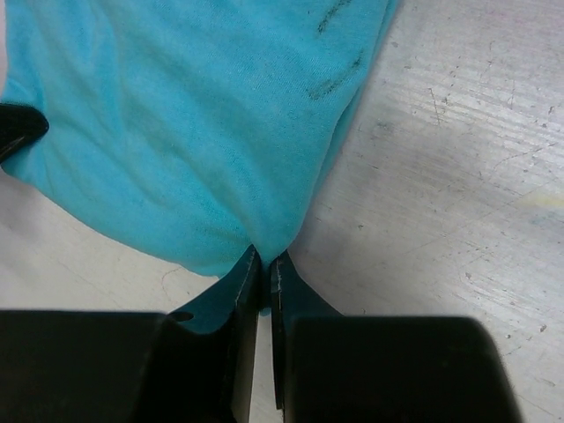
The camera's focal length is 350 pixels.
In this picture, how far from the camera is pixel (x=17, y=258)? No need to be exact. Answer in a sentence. Pixel (x=17, y=258) appears at a camera distance of 233 millimeters.
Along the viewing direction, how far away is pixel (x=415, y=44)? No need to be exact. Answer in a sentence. From the lens, pixel (x=415, y=44) is about 119 millimeters away.
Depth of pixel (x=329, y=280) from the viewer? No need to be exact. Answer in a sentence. Seen from the camera, pixel (x=329, y=280) lies at a depth of 146 millimeters.
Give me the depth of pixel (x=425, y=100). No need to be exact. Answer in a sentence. Pixel (x=425, y=100) appears at a camera distance of 121 millimeters.
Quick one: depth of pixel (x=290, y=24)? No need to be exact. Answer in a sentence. The image puts pixel (x=290, y=24) at a depth of 124 millimeters.
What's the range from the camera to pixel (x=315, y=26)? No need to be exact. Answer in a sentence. In this image, the depth of pixel (x=315, y=26) is roughly 122 millimeters.
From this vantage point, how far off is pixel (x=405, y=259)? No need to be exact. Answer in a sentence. The camera is separated from pixel (x=405, y=259) by 132 millimeters.
